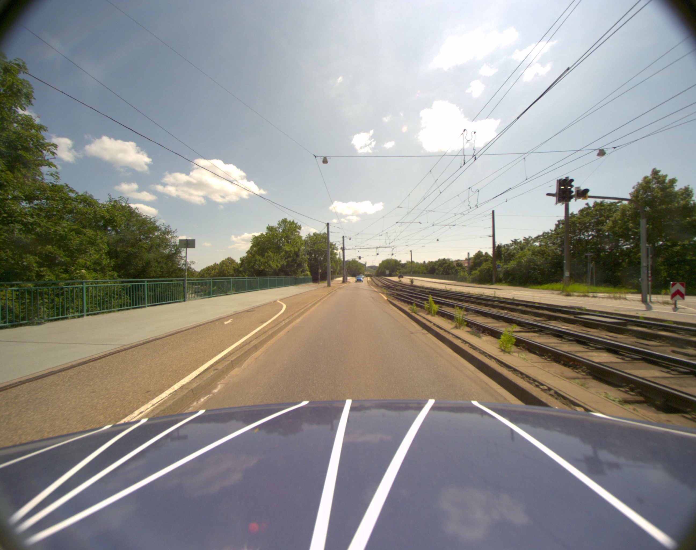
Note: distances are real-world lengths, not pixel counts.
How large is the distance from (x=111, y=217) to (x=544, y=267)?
4164 centimetres

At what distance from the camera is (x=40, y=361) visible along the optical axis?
16.0 ft

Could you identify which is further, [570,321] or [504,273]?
[504,273]

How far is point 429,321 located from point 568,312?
6956 millimetres

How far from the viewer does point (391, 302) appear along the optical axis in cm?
1359

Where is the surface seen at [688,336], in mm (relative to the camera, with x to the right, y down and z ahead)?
(8092, 1405, 5824)

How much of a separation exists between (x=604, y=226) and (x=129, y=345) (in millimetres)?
40375

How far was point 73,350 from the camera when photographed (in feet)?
18.4

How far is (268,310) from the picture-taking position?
11568mm

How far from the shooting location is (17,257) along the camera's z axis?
7532mm

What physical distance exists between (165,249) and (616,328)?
1833 inches

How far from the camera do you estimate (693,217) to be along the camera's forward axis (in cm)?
2155

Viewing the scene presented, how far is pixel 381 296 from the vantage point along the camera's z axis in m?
17.7

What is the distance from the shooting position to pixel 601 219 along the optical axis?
91.7ft

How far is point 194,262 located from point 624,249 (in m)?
59.5

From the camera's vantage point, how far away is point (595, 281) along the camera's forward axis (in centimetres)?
2508

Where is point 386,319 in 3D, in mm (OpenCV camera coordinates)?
(1363, 1549, 9008)

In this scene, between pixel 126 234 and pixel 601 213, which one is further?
pixel 126 234

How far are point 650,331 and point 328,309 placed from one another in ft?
34.9

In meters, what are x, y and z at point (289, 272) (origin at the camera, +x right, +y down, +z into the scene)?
(-8.63, -0.69, 35.44)

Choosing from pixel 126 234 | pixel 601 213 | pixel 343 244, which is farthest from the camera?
pixel 343 244

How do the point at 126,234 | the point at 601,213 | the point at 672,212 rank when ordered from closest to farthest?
the point at 672,212 < the point at 601,213 < the point at 126,234

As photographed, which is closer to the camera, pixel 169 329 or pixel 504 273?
pixel 169 329
